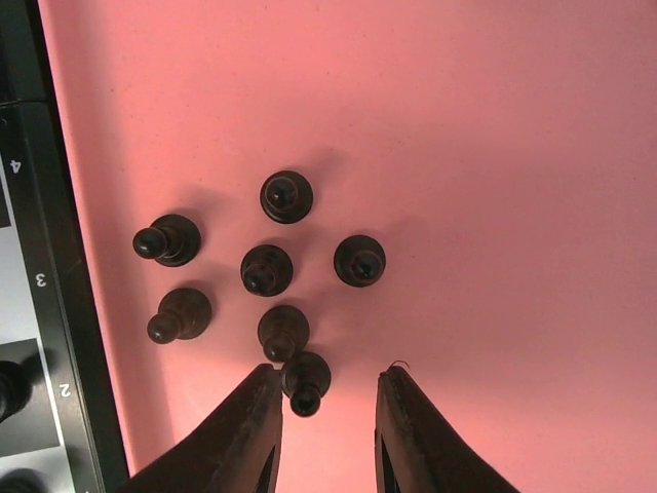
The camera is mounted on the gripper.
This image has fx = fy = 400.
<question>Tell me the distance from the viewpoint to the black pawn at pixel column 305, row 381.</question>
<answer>Approximately 112 mm</answer>
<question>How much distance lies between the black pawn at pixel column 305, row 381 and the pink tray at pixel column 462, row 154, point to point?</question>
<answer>Approximately 82 mm</answer>
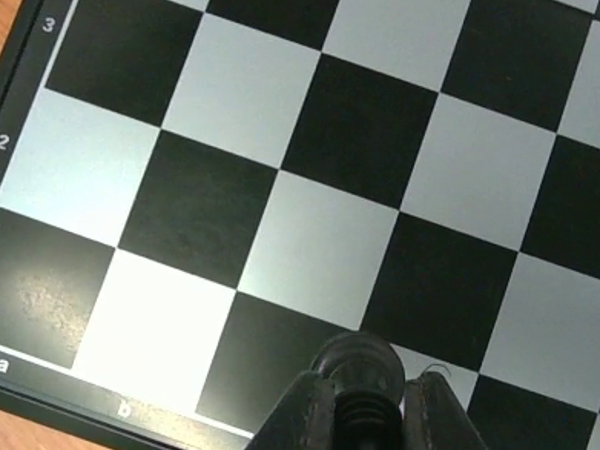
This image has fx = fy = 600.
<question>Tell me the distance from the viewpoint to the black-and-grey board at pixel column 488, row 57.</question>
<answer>Approximately 147 mm</answer>
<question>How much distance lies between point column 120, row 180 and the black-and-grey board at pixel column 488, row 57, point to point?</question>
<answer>Approximately 98 mm</answer>
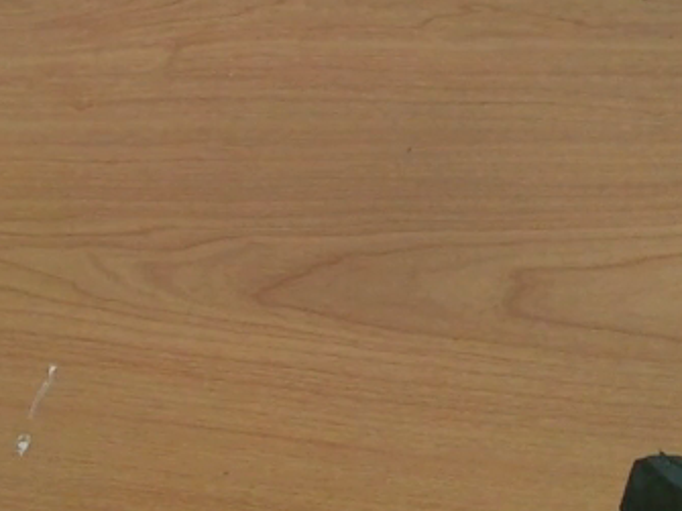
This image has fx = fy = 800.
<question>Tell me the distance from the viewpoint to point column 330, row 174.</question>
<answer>Approximately 380 mm</answer>
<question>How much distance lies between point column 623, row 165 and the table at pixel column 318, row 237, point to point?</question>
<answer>Approximately 143 mm</answer>
